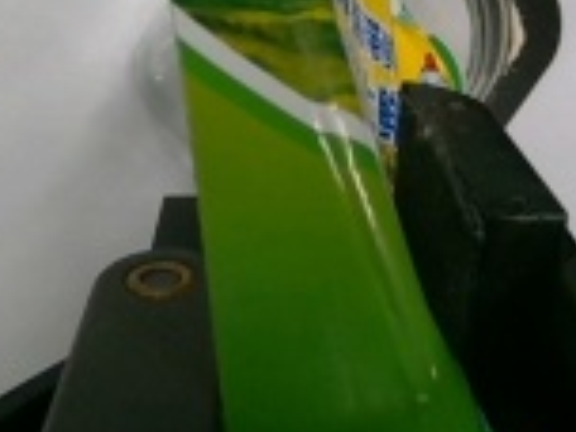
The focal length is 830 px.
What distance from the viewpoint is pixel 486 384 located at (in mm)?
85

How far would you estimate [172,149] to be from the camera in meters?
0.246

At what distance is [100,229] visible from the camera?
23.8 centimetres

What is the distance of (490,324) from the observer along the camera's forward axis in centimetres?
8.3

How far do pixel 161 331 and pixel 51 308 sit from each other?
171 millimetres

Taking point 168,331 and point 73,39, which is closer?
point 168,331

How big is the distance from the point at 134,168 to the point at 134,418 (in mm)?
185

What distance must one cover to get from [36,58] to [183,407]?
18.8cm

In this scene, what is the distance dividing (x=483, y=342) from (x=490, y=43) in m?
0.127

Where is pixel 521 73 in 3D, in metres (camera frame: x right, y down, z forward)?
(0.055, -0.034, 0.193)

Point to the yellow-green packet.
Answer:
(274, 66)

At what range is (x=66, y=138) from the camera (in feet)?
0.765

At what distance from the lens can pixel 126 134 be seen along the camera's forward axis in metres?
0.240

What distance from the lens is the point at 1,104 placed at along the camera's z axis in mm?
226

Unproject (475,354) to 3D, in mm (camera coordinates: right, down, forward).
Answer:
(19, 14, 84)

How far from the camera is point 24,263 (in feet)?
0.752
